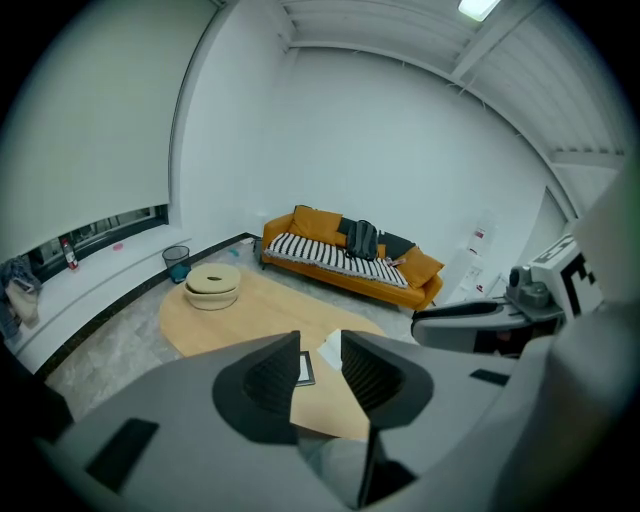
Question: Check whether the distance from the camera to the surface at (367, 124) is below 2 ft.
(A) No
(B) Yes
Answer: (A)

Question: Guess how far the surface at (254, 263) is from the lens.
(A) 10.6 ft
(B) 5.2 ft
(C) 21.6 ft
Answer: (B)

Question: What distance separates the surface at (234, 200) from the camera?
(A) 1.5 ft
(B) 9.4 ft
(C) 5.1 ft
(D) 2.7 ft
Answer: (C)

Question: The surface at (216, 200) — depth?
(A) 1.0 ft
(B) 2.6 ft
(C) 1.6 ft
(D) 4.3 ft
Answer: (D)

